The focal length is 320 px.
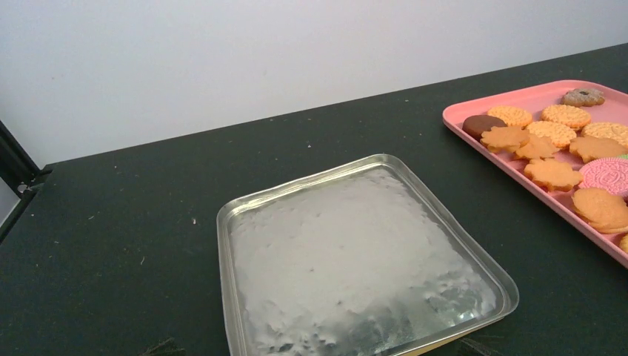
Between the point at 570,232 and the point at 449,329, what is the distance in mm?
139

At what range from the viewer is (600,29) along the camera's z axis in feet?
1.849

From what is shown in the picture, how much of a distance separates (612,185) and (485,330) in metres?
0.176

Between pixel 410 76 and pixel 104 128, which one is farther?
pixel 410 76

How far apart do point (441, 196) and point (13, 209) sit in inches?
19.08

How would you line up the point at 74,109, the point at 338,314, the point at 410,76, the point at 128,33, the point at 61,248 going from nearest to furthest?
1. the point at 338,314
2. the point at 61,248
3. the point at 128,33
4. the point at 74,109
5. the point at 410,76

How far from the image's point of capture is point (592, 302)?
0.205 m

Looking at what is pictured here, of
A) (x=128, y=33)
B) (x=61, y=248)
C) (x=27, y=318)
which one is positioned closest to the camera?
(x=27, y=318)

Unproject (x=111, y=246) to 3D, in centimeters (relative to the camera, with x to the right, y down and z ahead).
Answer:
(-18.8, 6.0, 29.3)

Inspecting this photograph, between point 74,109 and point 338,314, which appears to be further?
point 74,109

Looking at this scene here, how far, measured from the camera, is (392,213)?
0.914ft

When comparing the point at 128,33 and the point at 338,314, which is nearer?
the point at 338,314

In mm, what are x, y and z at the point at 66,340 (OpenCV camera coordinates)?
(-176, 112, 224)

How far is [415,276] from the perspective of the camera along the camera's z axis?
22.9cm

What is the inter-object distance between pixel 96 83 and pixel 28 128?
0.113 meters

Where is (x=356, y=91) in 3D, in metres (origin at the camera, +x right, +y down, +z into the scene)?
(0.063, -0.141, 0.512)

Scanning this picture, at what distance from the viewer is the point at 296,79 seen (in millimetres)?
477

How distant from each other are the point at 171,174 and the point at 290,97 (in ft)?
0.687

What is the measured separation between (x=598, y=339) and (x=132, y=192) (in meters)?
0.415

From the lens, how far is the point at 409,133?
1.282 ft

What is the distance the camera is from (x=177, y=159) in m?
0.405

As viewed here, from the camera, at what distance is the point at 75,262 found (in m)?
0.282

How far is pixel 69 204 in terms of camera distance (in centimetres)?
35.5
